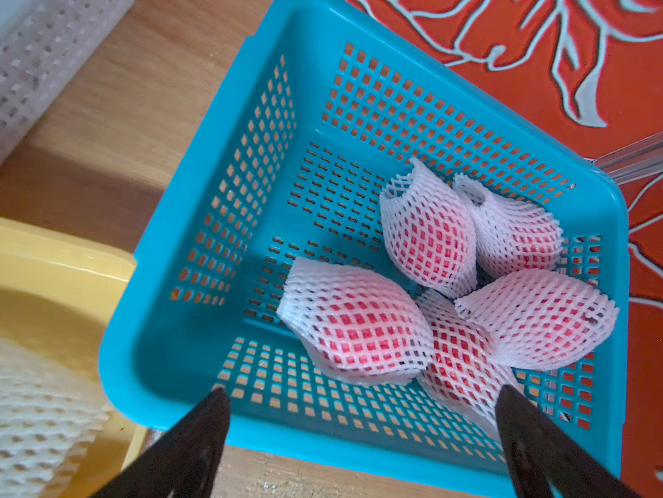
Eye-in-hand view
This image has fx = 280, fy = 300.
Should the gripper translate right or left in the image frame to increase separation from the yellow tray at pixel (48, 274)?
right
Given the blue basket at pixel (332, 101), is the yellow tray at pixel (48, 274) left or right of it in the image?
left
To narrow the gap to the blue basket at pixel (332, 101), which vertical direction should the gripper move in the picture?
up
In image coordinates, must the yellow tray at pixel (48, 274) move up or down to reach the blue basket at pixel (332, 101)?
up
